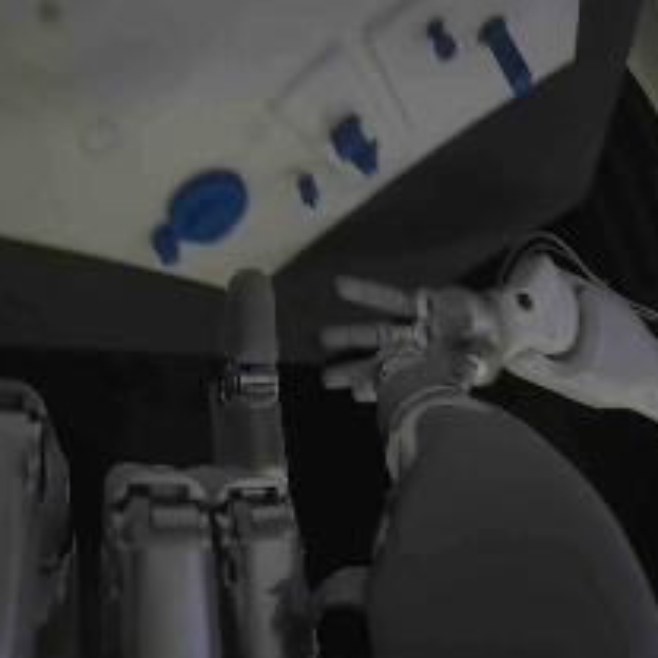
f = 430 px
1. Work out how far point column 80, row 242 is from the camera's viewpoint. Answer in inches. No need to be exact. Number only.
11
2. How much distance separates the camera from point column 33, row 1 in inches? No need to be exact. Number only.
5
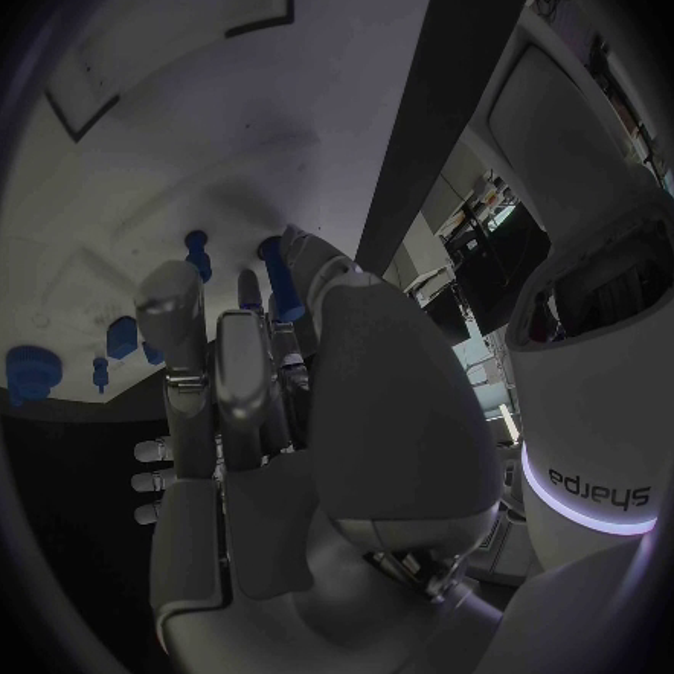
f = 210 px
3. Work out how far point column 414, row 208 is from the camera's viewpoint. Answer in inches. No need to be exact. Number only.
8
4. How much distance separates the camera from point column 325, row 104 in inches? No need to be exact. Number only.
3
